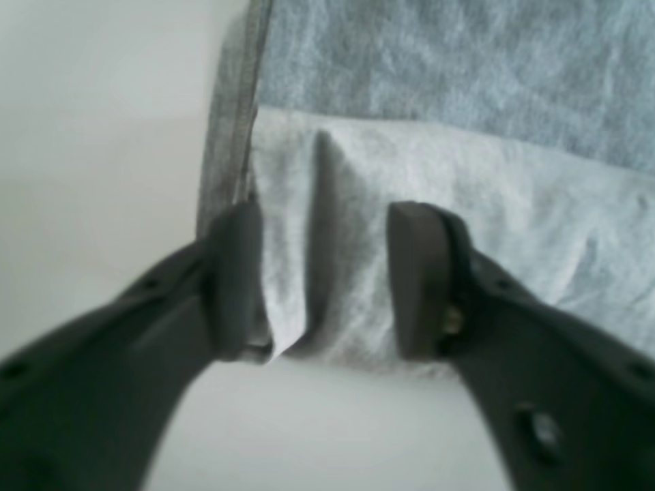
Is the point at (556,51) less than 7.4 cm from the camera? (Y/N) N
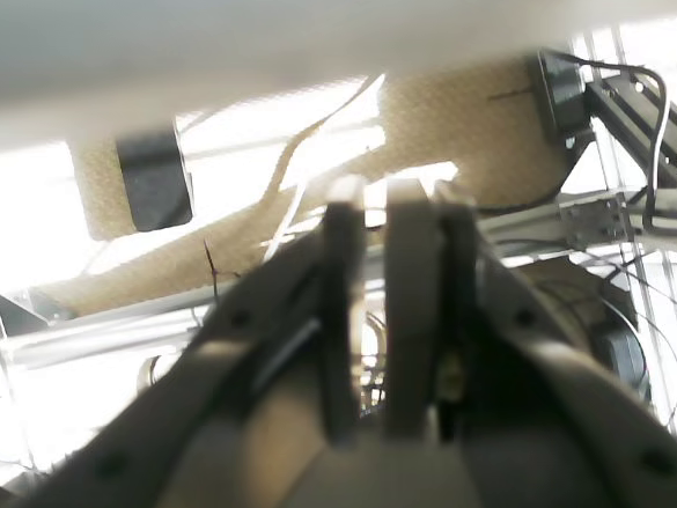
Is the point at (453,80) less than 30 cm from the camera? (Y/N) N
